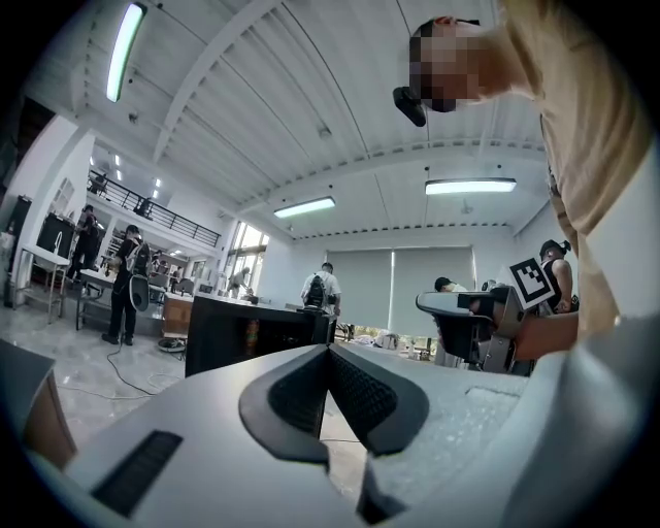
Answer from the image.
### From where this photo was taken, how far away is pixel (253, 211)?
It's 3.47 metres away.

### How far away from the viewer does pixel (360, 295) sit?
That's 3.84 metres.

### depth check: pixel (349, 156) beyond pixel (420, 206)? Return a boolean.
False

